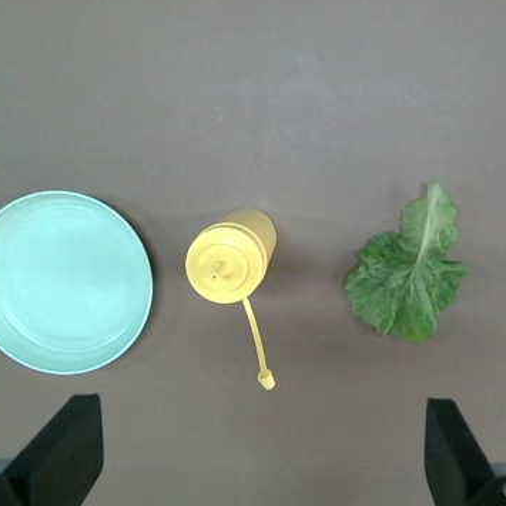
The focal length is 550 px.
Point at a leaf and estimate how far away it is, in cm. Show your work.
Location: (402, 284)
Edge pixels: (365, 322), (456, 231)
Size in the image = sqrt((456 - 365)**2 + (322 - 231)**2) = 129 px
True size ~ 13.7 cm
Depth = focal length * true size / size in the image = 550 * 13.7 / 129 = 58.4 cm
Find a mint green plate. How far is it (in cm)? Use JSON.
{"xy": [60, 280], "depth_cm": 59.8}
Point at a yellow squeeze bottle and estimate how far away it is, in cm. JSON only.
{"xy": [227, 258], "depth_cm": 42.5}
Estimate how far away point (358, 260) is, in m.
0.60
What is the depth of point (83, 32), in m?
0.58
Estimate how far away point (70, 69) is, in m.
0.59
